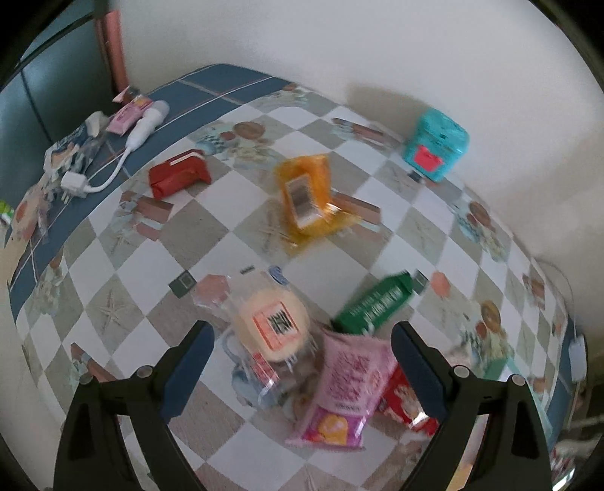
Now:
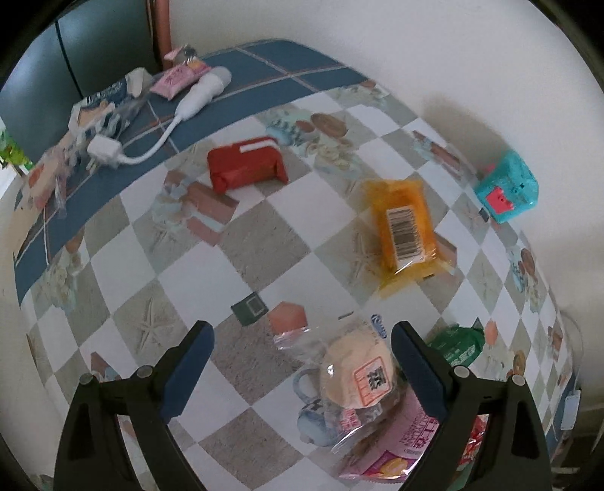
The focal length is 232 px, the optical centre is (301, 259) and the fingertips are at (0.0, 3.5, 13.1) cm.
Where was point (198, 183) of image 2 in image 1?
[144, 197]
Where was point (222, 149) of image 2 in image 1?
[157, 166]
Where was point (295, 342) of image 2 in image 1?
[220, 306]
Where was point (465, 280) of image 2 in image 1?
[395, 236]
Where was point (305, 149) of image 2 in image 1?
[227, 153]
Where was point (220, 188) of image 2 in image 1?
[157, 196]
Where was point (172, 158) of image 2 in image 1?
[126, 181]
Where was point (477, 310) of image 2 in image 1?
[415, 262]
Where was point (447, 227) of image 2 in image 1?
[368, 192]
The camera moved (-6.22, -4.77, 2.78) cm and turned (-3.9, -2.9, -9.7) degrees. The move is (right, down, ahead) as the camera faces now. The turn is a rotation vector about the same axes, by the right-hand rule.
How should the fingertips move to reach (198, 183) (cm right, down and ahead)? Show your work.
Match in image 1: (144, 197)
Lens distortion: too large to triangulate
Depth ≈ 20.5 cm
Right of the camera ≈ -10.2 cm
Down from the camera ≈ -7.5 cm
From the fingertips = (right, down, depth) - fingertips = (-10.2, -7.5, 20.5) - (0.0, 3.5, 13.1) = (-10.2, -11.0, 7.4) cm
If I closed now, would that point be between the fingertips? no
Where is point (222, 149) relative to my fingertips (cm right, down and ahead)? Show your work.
Match in image 1: (157, 166)
Lens distortion: too large to triangulate
Depth ≈ 19.2 cm
Right of the camera ≈ -7.4 cm
Down from the camera ≈ -10.3 cm
From the fingertips = (right, down, depth) - fingertips = (-7.4, -10.3, 19.2) - (0.0, 3.5, 13.1) = (-7.4, -13.8, 6.1) cm
If I closed now, would that point be between the fingertips? no
